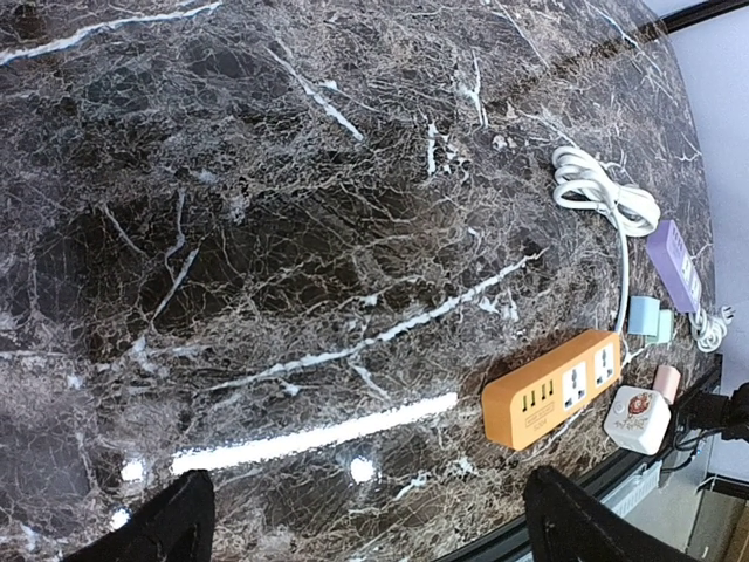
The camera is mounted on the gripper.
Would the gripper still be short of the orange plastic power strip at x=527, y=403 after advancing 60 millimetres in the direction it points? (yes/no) yes
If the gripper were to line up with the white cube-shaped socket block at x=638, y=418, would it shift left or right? Looks like right.
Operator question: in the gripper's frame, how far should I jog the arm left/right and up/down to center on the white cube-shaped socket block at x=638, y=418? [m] You'd move 0.278 metres to the right and 0.175 metres down.
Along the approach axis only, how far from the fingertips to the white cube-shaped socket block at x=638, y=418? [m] The white cube-shaped socket block at x=638, y=418: 0.185 metres.
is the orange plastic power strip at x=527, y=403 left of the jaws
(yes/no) no
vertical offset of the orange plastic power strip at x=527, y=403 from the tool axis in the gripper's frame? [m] For the arm to point straight at the orange plastic power strip at x=527, y=403, its up/down shift in gripper coordinates is 0.100 metres down.
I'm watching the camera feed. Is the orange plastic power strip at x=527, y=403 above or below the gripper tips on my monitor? The orange plastic power strip at x=527, y=403 appears above the gripper tips in the image.
